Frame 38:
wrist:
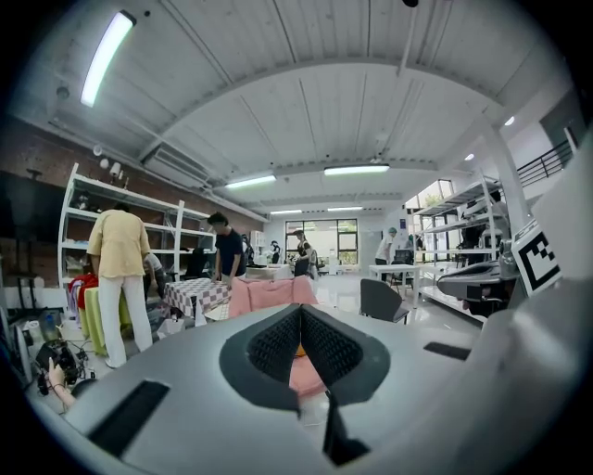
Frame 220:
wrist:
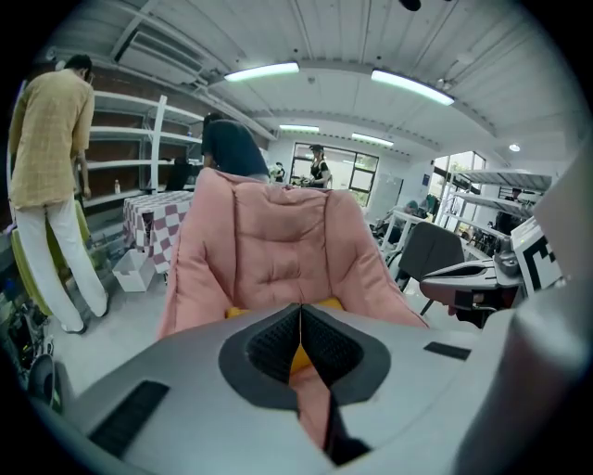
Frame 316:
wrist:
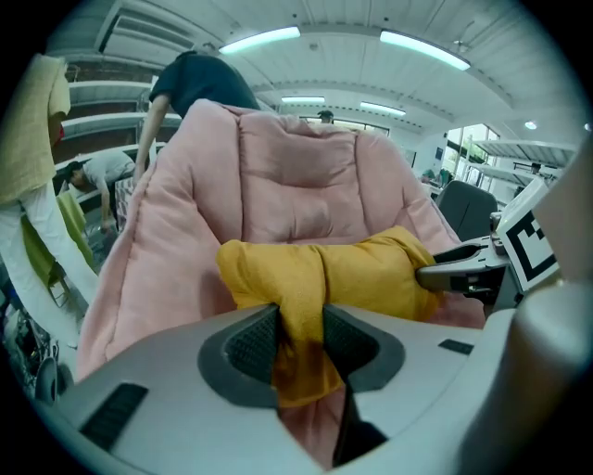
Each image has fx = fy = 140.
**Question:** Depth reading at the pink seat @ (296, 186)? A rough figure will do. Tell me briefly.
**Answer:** It's roughly 0.4 m from the lens.

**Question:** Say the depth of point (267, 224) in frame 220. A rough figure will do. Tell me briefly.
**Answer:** It's 0.5 m away.

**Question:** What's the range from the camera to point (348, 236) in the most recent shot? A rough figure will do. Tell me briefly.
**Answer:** The depth is 0.4 m.

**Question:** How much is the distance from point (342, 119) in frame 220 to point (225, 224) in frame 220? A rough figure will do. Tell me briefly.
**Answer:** The distance is about 4.3 m.

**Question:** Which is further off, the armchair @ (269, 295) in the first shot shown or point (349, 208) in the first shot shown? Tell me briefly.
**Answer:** It would be point (349, 208) in the first shot shown.

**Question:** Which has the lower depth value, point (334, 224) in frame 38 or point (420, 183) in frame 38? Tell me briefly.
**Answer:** Point (420, 183) in frame 38 is closer to the camera.

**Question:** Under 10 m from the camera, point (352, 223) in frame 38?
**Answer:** yes

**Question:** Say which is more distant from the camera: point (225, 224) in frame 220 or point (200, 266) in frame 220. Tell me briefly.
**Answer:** Point (225, 224) in frame 220, it's more distant.

